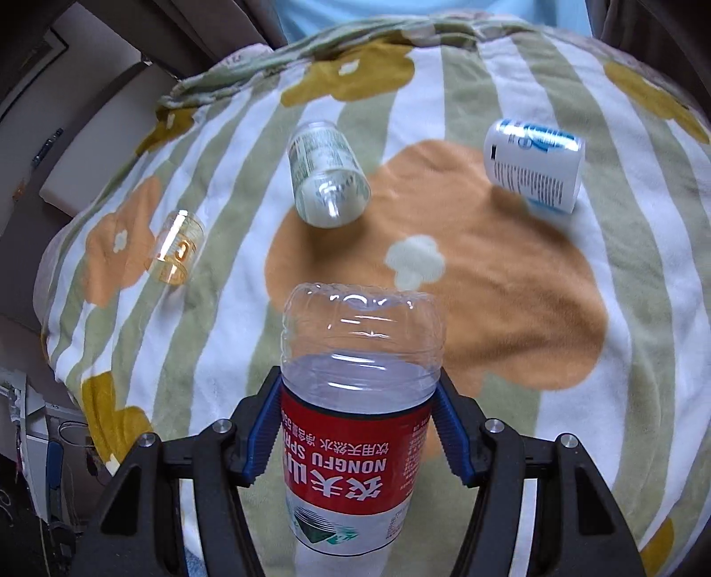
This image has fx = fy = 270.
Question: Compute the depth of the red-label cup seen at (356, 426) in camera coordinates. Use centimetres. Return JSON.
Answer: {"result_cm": 8.1}

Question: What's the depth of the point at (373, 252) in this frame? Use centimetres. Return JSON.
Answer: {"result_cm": 22.2}

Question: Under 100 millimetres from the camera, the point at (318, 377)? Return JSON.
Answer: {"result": true}

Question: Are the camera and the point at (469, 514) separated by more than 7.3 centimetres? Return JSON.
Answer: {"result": true}

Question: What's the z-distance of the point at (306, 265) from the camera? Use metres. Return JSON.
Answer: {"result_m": 0.241}

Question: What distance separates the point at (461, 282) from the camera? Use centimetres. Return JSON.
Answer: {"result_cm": 18.3}

